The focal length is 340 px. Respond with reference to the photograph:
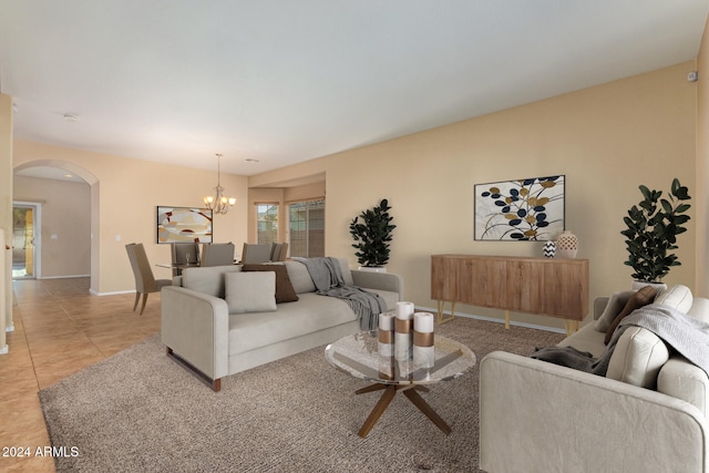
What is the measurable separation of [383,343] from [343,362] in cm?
32

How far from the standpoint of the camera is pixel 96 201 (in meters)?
6.42

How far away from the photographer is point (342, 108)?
413cm

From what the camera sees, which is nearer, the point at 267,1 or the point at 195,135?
the point at 267,1

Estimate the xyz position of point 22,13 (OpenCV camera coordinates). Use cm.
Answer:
(-229, -153, 238)

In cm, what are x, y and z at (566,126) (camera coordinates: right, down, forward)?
(234, -121, 380)

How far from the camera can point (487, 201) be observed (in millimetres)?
4379

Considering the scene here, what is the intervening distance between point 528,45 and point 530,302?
7.90 feet

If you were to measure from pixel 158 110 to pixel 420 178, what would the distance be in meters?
3.51

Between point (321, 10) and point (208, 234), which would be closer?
point (321, 10)

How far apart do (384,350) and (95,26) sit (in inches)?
120

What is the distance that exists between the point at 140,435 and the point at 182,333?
892 millimetres

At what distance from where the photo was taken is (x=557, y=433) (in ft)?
3.79

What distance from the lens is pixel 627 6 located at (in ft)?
7.61

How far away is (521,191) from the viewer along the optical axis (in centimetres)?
412

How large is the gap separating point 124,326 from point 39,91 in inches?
106

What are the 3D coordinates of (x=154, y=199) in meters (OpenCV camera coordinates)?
(-4.04, -0.74, 6.96)

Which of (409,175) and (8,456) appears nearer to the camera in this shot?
(8,456)

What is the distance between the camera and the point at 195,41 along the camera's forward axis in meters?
2.70

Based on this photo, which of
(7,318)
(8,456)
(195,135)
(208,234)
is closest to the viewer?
(8,456)

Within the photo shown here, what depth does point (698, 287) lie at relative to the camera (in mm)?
2848

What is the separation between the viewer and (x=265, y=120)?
4.54 metres

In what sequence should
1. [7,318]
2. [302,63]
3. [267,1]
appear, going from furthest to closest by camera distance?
[7,318], [302,63], [267,1]
